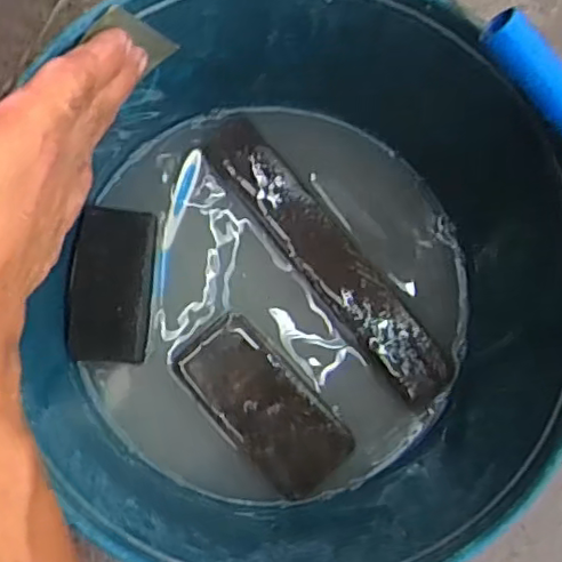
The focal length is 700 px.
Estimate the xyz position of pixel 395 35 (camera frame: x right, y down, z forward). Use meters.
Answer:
(0.063, -0.133, 0.386)

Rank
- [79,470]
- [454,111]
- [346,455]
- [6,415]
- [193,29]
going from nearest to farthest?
[6,415] → [79,470] → [193,29] → [454,111] → [346,455]

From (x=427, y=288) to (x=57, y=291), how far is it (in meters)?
0.260

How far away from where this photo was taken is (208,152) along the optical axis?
19.17 inches

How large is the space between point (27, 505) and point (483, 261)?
0.308 meters

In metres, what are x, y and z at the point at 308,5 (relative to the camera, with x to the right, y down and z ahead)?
(0.015, -0.146, 0.377)

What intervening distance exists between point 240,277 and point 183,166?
0.280 ft

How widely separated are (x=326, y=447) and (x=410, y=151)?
21.0cm

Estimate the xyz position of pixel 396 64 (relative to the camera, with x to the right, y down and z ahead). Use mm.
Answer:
(69, -129, 421)

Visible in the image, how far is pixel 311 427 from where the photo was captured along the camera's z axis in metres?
0.464

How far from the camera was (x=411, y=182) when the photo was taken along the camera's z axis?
501 mm

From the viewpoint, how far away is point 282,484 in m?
0.458

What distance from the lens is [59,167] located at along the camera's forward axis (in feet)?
0.976

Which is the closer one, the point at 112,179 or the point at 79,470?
the point at 79,470

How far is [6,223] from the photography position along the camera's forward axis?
0.873 ft

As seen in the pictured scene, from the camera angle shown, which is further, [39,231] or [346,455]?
[346,455]

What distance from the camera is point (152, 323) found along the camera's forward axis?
0.459 m

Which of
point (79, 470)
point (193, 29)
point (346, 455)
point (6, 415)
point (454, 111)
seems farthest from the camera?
point (346, 455)

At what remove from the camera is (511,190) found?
0.398 m

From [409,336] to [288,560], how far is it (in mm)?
180

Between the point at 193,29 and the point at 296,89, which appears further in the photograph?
the point at 296,89

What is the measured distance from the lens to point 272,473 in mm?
459

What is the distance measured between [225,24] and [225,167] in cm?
11.6
